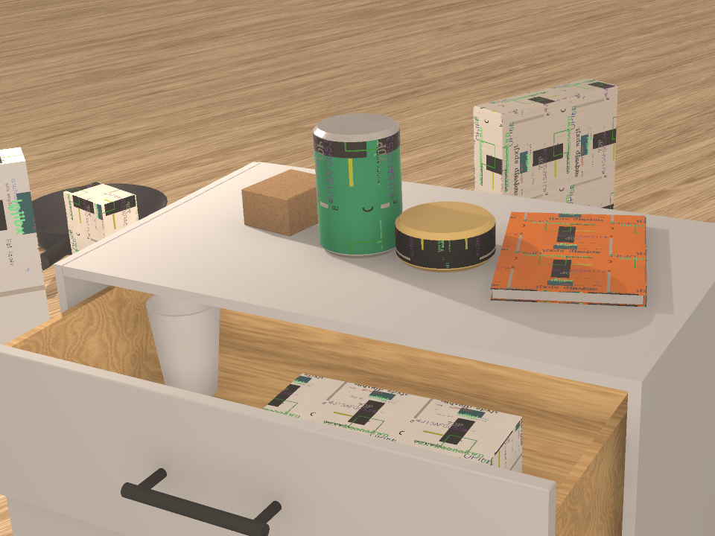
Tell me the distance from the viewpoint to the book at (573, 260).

It's about 1014 mm away.

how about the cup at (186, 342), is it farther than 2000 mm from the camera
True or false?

False.

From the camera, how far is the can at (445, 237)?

Around 1014 mm.

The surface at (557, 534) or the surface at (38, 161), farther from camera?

The surface at (38, 161) is deeper.

